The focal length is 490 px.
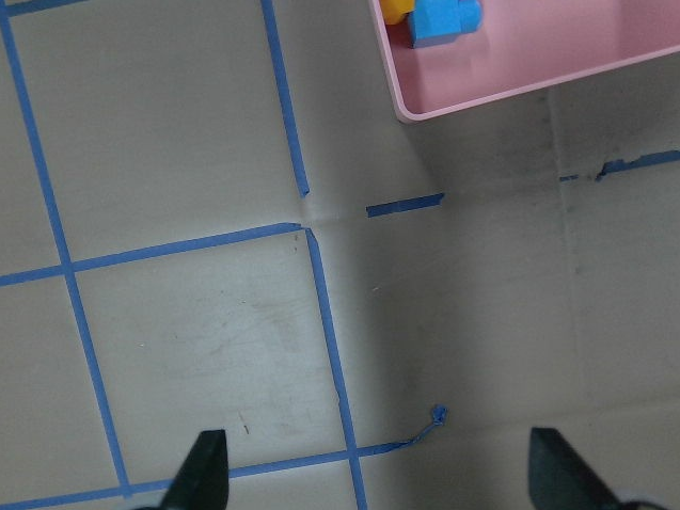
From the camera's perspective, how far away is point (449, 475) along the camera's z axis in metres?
0.504

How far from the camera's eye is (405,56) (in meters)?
0.445

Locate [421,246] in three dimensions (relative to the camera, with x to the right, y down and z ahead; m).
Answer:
(0.077, -0.008, 0.472)

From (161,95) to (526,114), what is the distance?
336 mm

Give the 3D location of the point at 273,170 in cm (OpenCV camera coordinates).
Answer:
(-6.2, -8.0, 46.5)

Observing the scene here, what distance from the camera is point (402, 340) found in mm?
485

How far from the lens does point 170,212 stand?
0.473 metres

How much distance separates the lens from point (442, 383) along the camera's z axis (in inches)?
19.30

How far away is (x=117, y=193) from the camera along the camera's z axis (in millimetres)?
472

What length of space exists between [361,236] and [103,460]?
0.353 meters

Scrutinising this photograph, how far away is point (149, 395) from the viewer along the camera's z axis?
499mm

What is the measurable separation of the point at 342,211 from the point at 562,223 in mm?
207

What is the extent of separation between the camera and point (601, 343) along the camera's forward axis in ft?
1.577

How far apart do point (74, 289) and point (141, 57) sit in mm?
231

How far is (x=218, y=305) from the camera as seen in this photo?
0.485 m

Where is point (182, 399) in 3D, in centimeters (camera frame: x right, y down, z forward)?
(-15.9, 14.6, 49.9)

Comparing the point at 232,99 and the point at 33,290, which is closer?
the point at 232,99

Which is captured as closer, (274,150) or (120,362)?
(274,150)

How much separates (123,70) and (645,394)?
1.931ft

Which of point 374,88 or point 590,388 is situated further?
point 590,388

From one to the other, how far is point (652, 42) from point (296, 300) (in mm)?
399
